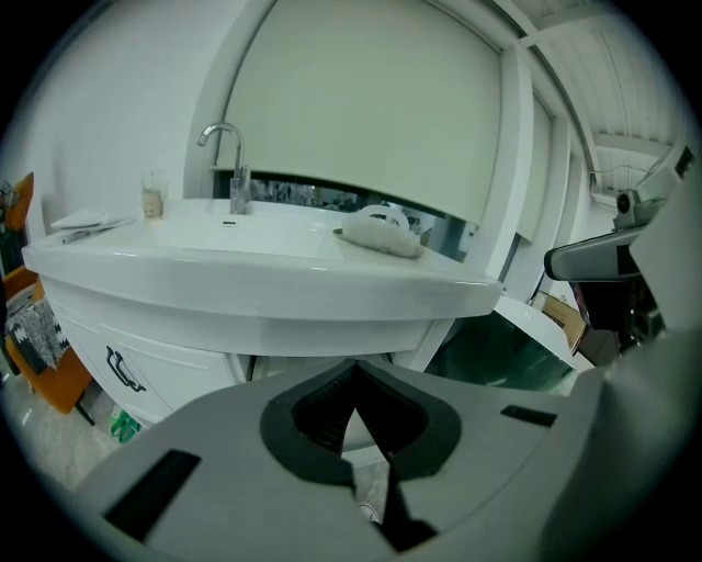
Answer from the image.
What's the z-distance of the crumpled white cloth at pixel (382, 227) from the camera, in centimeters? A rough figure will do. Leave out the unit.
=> 33
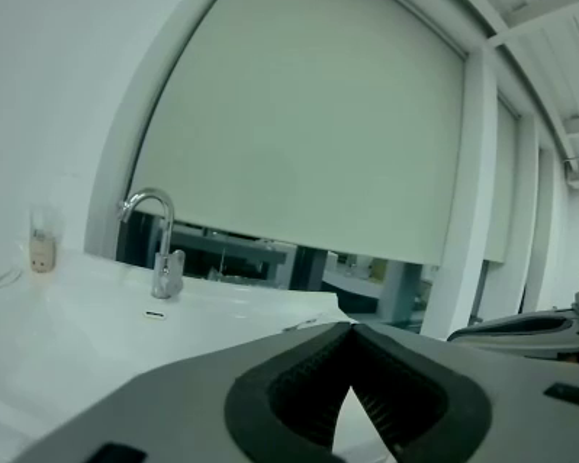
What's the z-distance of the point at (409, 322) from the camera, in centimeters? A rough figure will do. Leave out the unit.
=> 146
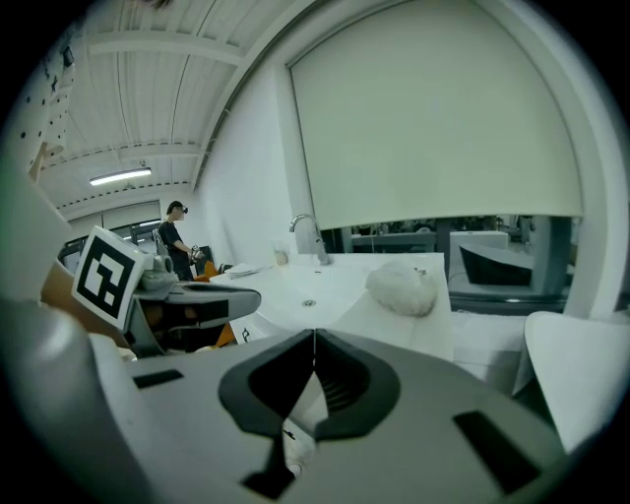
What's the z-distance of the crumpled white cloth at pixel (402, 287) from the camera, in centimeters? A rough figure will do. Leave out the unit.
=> 29
